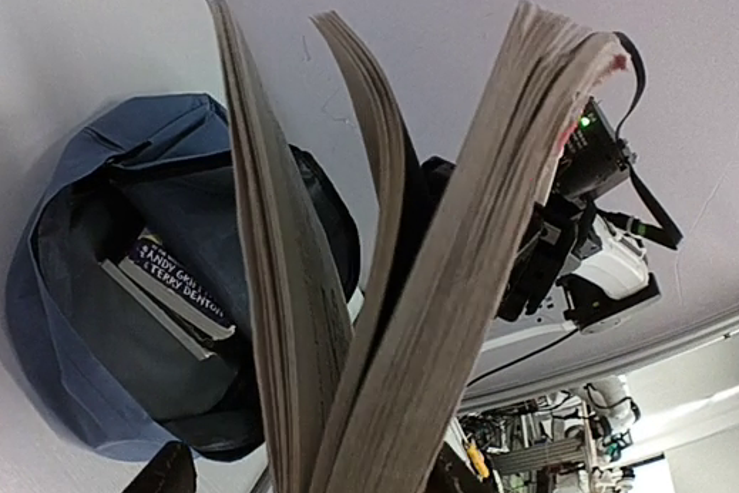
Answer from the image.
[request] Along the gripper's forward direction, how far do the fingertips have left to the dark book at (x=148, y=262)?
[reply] 31.0 cm
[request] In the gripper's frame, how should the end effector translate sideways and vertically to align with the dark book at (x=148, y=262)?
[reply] left: 15.4 cm / down: 14.0 cm
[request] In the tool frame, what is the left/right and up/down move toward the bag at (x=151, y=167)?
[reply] left: 15.3 cm / down: 6.0 cm
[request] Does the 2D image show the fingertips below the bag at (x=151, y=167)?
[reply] yes
